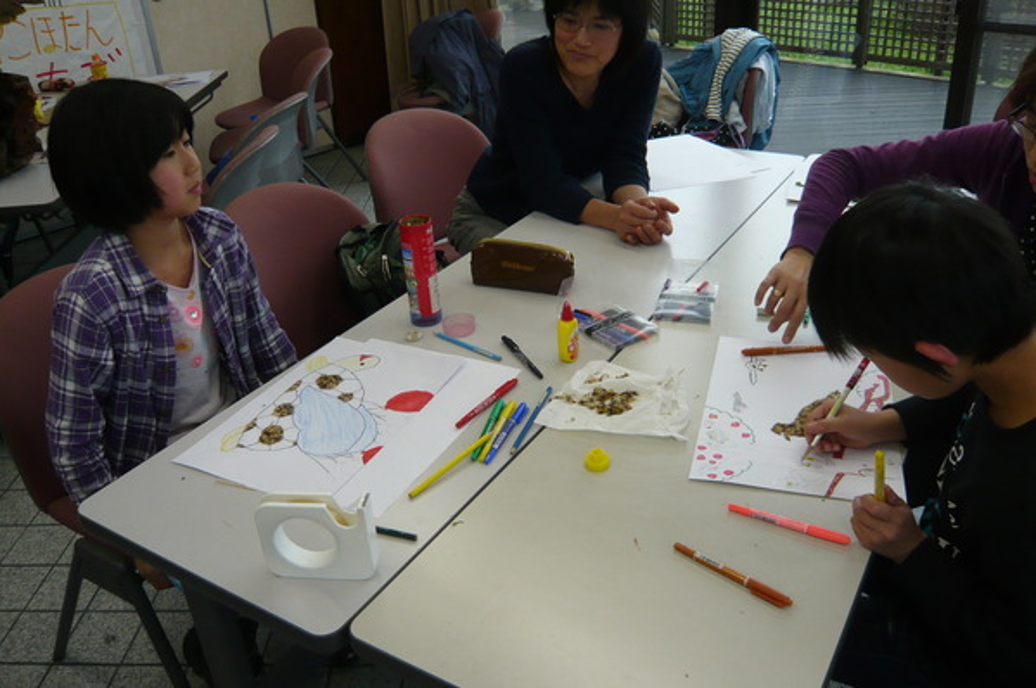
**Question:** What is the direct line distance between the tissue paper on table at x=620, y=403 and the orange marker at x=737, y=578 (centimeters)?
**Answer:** That's roughly 33.4 cm.

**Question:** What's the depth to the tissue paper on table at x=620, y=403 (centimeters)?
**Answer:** The depth is 146.5 cm.

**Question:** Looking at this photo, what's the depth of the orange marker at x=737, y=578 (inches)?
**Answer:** Its depth is about 46.8 in.

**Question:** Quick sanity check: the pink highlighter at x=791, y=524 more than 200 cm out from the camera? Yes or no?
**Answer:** no

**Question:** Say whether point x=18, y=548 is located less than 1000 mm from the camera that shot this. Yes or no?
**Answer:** no

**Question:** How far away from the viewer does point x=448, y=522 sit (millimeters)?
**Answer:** Somewhere near 1286 mm.

